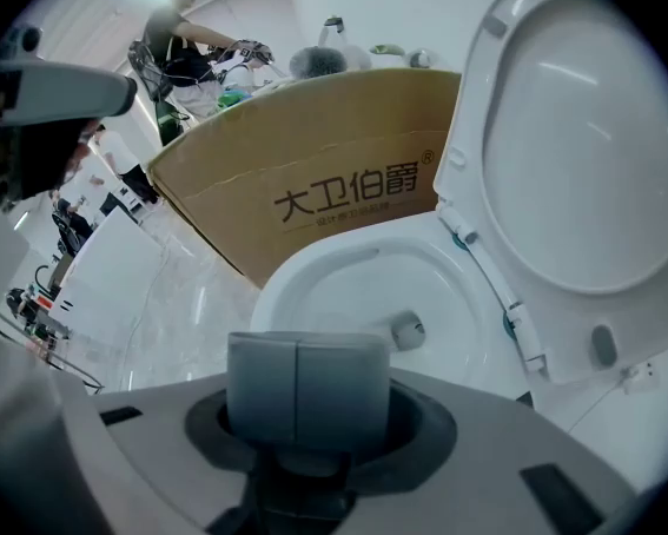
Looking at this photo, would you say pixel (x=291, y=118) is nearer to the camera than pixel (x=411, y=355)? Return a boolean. true
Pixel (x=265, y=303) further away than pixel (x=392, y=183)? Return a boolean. false
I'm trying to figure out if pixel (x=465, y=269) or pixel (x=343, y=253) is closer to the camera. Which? pixel (x=465, y=269)
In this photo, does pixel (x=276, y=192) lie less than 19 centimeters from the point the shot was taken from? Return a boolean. false
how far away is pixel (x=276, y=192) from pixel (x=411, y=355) 47.1 centimeters
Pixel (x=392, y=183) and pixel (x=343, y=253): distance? 21.3 centimeters
